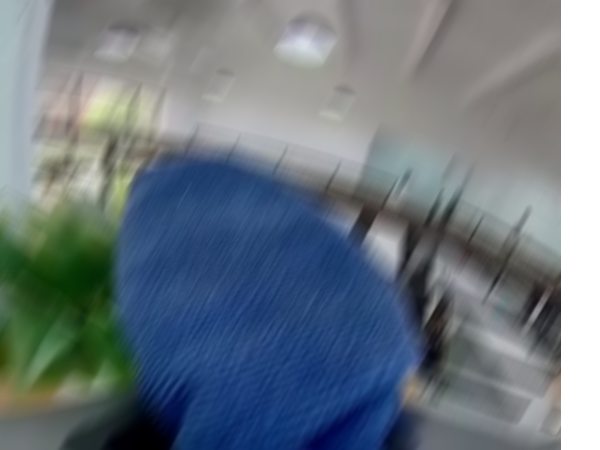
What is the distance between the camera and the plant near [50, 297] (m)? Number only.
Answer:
0.131
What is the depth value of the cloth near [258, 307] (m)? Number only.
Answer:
0.069
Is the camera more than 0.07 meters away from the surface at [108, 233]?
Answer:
Yes
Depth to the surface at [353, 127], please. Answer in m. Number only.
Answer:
5.386
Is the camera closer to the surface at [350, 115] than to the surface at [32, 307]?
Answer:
No
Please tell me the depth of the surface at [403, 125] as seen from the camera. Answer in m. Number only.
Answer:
5.070
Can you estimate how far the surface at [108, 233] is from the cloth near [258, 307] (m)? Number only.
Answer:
0.122
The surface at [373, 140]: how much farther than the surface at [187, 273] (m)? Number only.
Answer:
5.287
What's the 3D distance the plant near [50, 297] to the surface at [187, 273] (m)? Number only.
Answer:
0.149
